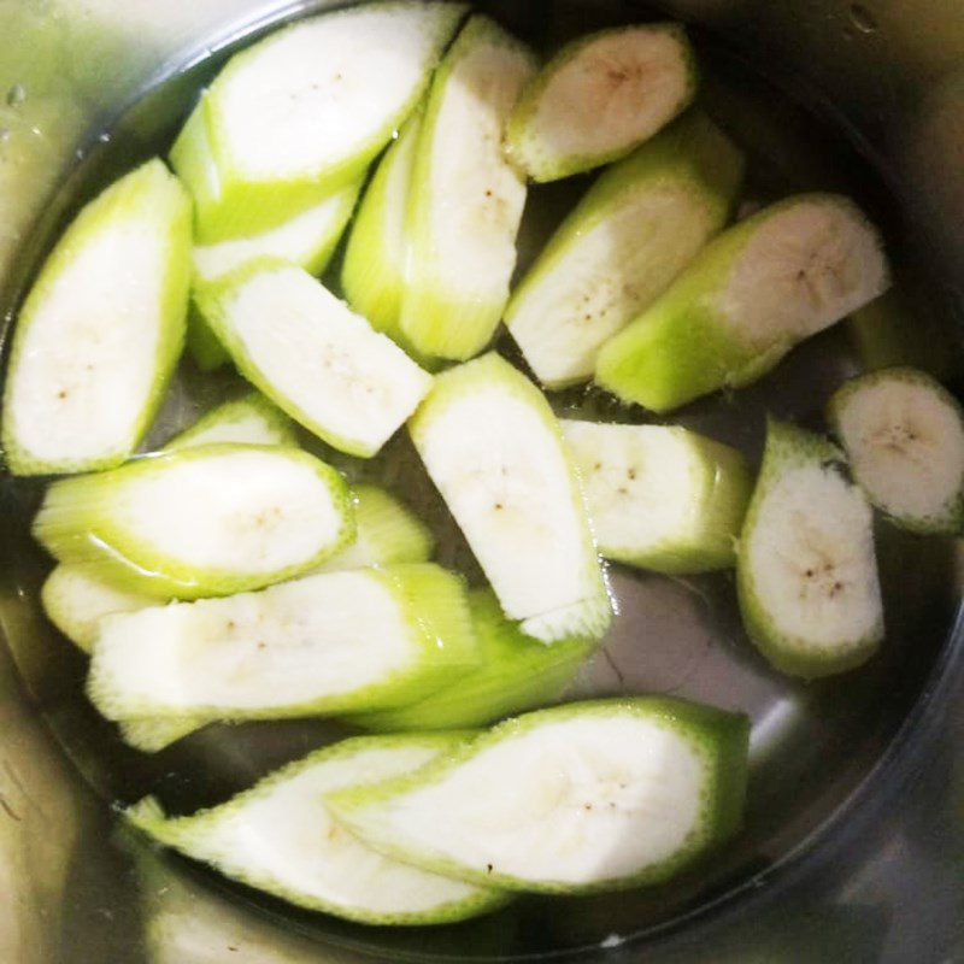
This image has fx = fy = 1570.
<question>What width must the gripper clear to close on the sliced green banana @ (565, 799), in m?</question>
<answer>0.035 m, roughly.</answer>
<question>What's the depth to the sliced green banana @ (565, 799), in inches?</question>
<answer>I'd say 11.7 in.</answer>
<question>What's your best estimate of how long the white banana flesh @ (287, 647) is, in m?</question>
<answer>It's 0.072 m long.</answer>
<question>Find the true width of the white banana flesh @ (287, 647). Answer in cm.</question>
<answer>It's about 2.4 cm across.</answer>
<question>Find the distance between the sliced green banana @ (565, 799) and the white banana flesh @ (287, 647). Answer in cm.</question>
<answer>That's roughly 6.0 cm.</answer>
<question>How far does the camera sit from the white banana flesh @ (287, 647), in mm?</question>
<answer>The depth is 298 mm.</answer>
